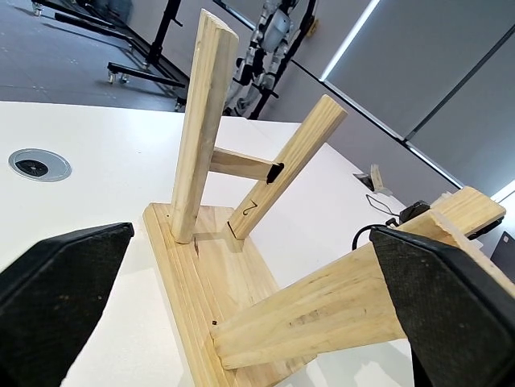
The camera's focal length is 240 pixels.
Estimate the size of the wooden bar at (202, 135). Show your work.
Physical size ≈ 21.3 cm
Endpoints: (186, 242), (220, 20)
Apparent size = sqrt((220 - 186)^2 + (242 - 20)^2) = 225 px
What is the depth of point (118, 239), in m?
0.088
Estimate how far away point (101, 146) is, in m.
0.369
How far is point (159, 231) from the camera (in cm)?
28.7
